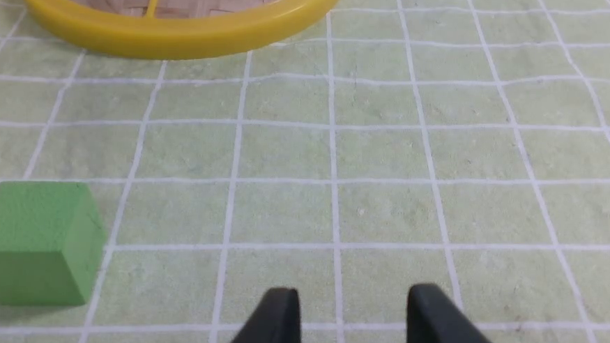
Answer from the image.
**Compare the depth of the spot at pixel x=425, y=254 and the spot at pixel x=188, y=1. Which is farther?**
The spot at pixel x=188, y=1

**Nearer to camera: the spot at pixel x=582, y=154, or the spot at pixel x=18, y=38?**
The spot at pixel x=582, y=154

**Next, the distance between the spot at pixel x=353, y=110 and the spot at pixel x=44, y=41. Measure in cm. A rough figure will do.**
About 20 cm

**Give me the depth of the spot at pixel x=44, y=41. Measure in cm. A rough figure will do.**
About 40 cm

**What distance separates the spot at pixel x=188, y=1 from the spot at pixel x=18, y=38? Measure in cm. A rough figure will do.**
About 11 cm

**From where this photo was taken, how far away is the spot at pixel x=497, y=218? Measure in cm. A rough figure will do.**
About 29 cm

